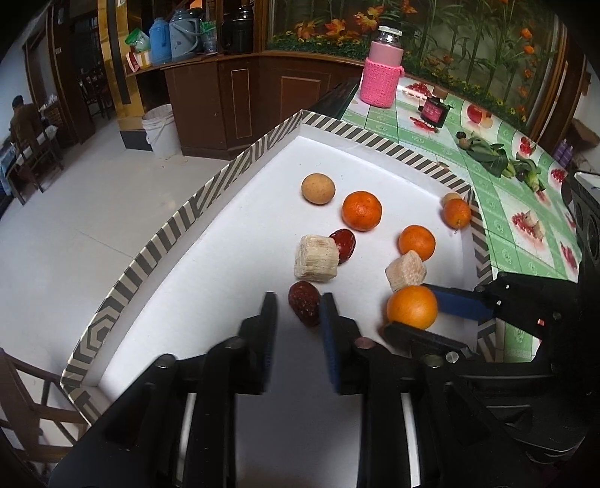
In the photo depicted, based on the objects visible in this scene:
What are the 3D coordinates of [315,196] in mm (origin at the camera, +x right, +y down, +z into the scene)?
(14, -40, 183)

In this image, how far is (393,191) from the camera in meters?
0.226

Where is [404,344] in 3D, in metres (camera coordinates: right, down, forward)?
(0.063, 0.058, 0.117)

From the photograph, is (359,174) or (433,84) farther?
(433,84)

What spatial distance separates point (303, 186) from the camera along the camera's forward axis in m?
0.186

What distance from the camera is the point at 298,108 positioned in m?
1.236

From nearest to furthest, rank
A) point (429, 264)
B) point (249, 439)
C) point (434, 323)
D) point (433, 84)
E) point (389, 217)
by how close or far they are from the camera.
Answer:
point (249, 439)
point (434, 323)
point (429, 264)
point (389, 217)
point (433, 84)

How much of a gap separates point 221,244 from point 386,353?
12.9 centimetres

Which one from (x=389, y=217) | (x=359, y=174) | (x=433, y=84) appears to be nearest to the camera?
(x=389, y=217)

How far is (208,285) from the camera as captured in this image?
142mm

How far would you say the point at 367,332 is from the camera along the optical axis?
13.8 cm

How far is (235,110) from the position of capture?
1233 millimetres

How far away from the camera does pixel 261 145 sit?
7.44 inches

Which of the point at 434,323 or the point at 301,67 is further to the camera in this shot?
the point at 301,67

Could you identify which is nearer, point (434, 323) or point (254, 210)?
point (434, 323)

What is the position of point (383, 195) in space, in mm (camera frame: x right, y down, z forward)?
(87, -51, 219)

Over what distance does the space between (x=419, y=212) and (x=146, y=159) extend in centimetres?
198.5

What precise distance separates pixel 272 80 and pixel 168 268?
54.72 inches

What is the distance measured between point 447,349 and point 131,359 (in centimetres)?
18.1

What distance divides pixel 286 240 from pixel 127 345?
5.36 inches

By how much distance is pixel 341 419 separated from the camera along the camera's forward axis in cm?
10.4

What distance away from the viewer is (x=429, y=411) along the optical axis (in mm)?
45

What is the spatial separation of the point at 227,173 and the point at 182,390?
5.61 inches
